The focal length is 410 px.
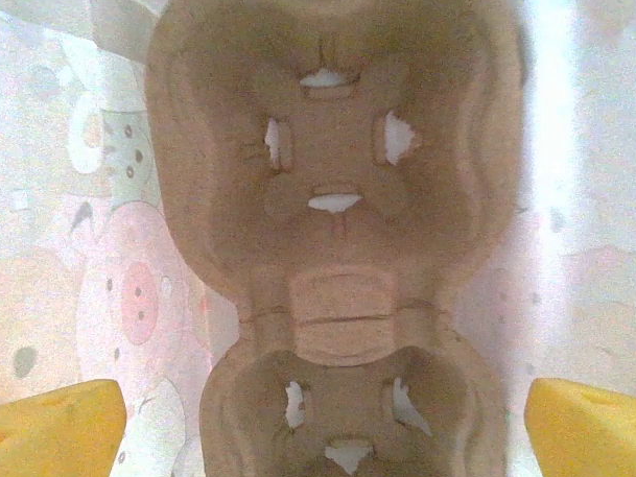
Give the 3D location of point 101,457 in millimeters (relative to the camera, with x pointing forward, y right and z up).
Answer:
(86, -46, -46)

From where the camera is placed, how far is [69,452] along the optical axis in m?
0.075

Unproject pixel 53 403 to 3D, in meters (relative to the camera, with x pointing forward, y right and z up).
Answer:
(0.078, -0.051, -0.032)

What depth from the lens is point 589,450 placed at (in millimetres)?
72

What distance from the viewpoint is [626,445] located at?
0.209 ft

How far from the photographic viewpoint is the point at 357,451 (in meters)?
0.151

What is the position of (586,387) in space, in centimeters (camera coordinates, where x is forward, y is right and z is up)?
(8.3, 5.5, -3.1)

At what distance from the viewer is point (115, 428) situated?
91 mm

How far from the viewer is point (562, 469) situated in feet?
0.263

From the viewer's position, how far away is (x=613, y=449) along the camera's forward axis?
66mm

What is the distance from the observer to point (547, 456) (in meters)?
0.085

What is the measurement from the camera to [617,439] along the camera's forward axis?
0.065m
